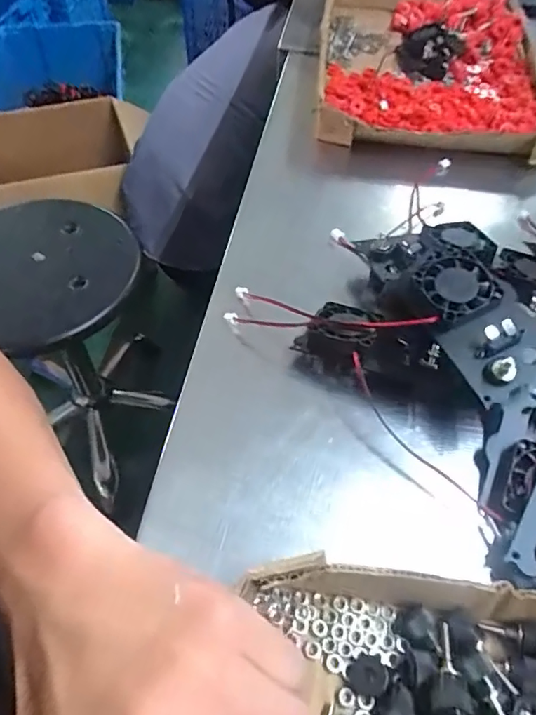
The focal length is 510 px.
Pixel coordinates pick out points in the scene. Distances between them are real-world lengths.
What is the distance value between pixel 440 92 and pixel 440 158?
2.92 inches

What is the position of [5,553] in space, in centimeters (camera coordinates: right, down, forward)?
(-9.9, 7.4, 19.5)

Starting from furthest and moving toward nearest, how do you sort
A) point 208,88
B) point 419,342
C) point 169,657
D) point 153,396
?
point 153,396 → point 208,88 → point 419,342 → point 169,657

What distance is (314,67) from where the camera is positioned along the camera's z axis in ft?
1.79

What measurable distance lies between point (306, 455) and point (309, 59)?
17.67 inches

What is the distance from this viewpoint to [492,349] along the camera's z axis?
27.2 cm

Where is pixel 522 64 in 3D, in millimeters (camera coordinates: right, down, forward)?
(247, -285, 490)

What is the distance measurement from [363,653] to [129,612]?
4.56 inches

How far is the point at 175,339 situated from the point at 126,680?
1.08m

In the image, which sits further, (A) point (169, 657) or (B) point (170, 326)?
(B) point (170, 326)

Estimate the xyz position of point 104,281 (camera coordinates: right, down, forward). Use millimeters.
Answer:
(-242, -112, 755)

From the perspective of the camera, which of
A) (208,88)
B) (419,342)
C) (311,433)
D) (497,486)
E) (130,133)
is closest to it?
(497,486)

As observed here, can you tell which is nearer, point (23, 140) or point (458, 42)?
point (458, 42)

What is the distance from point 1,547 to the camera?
19.8 cm

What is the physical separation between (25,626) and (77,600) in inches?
0.98

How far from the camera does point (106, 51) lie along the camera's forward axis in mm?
1617

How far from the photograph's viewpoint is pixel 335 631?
22.8cm

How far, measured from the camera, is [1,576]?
19.2cm

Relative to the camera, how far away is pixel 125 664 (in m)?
0.15

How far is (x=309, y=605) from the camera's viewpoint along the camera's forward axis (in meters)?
0.23

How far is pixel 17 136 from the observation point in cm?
148.3

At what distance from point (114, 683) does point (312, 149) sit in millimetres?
429

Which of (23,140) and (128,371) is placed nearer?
(128,371)
